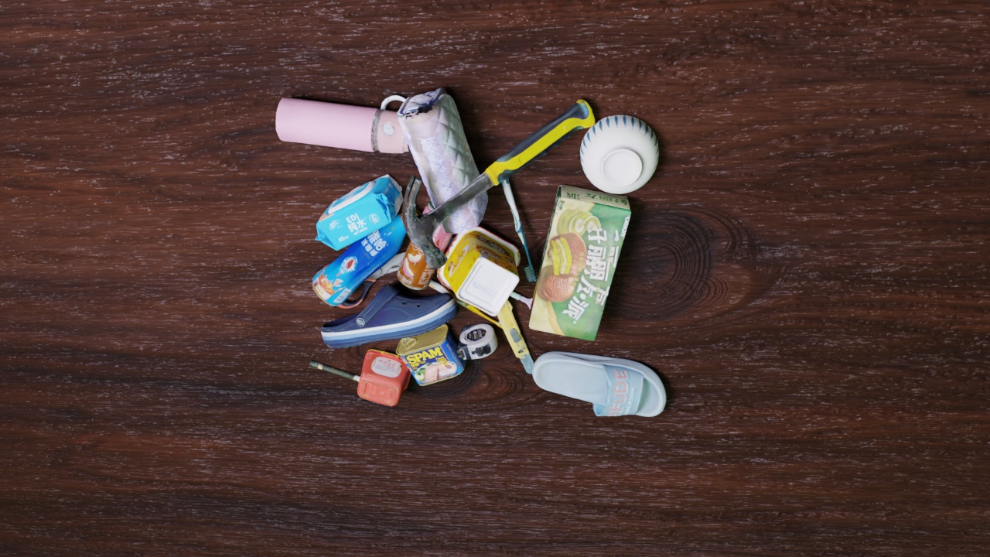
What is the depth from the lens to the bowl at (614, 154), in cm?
104.3
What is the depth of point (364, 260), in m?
1.141
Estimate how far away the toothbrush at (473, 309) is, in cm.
123.9
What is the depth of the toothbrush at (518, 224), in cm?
112.3
